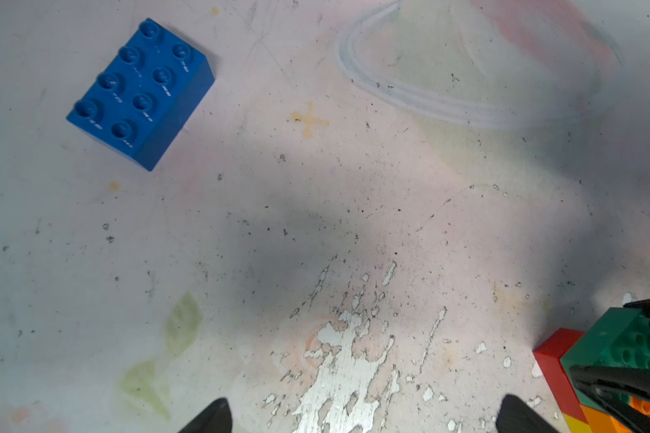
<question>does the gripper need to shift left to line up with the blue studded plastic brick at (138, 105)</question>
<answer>yes</answer>
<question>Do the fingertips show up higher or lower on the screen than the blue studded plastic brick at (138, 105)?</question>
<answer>lower</answer>
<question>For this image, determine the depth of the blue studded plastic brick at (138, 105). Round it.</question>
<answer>14 cm</answer>
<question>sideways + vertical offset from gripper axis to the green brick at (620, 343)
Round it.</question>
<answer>right: 16 cm, then down: 4 cm</answer>
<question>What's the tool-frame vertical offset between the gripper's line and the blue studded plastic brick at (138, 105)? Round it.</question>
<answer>up: 8 cm</answer>
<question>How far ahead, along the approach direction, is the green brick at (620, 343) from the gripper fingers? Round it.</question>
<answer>6 cm</answer>
